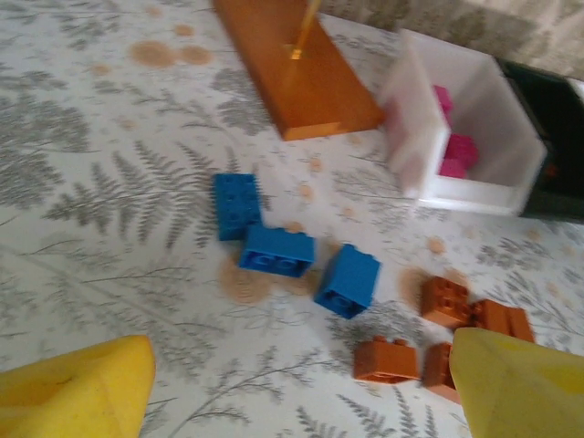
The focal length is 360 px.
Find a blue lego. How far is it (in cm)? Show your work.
Position in the image: (348, 285)
Edge pixels: (335, 312), (364, 254)
Size in the image = sqrt((364 - 335)**2 + (312 - 254)**2) = 65 px
Physical size ~ 4.8 cm
Depth = focal length * physical size / size in the image = 360 * 4.8 / 65 = 26.6 cm
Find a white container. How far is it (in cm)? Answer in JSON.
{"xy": [487, 113], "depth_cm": 38.3}
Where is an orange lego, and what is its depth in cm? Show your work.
Position in the image: (381, 362)
Edge pixels: (354, 359), (415, 359)
Size in the image = 415 - 354 = 61 px
Physical size ~ 4.1 cm
Depth = focal length * physical size / size in the image = 360 * 4.1 / 61 = 24.2 cm
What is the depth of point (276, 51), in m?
0.374
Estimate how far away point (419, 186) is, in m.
0.319
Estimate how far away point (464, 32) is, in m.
0.553
